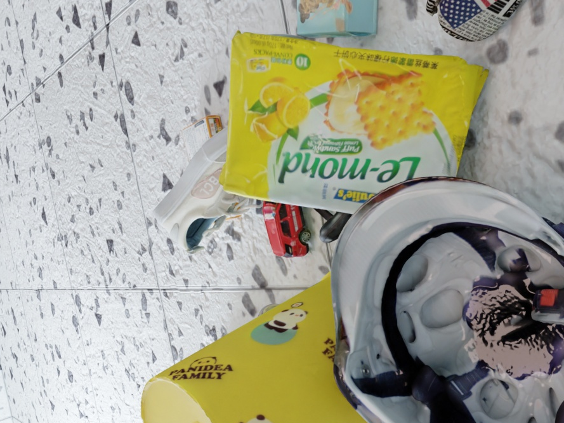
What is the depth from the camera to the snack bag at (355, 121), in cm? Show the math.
Edge pixels: (228, 115), (465, 144)
Real size across the view ≈ 22.8 cm
Size in the image = √((465 − 228)² + (144 − 115)²) = 239 px
Focal length ≈ 580 px
Depth = focal length × real size ÷ size in the image = 580 × 22.8 ÷ 239 = 55.3 cm
